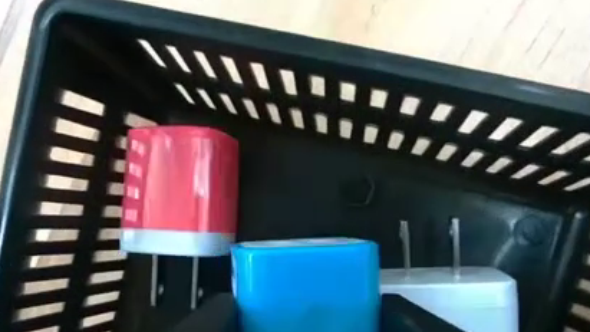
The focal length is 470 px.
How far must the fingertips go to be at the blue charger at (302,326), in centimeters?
1.8cm
